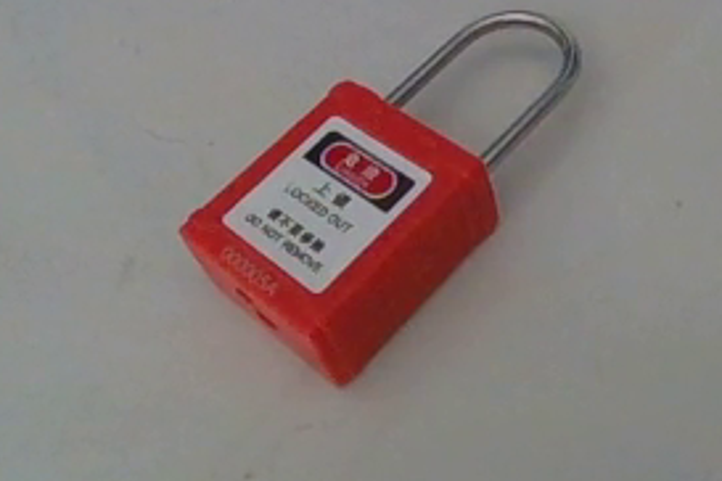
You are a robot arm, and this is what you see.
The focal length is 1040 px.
Tell me if the red lock is wider than 6 cm.
Answer: No
